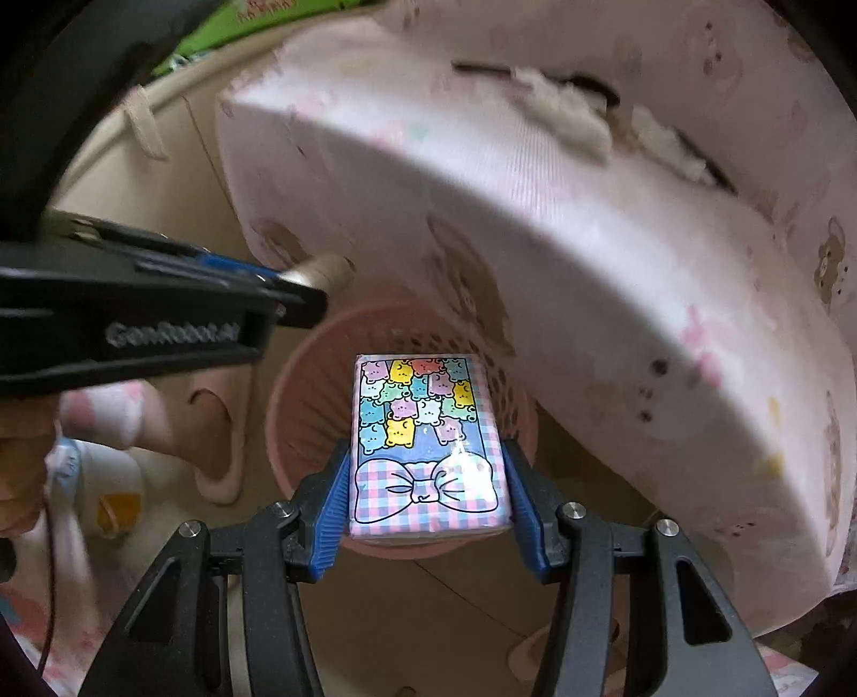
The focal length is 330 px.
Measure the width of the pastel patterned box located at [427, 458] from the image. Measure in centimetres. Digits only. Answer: 4.9
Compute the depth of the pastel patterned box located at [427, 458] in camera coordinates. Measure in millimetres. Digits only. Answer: 102
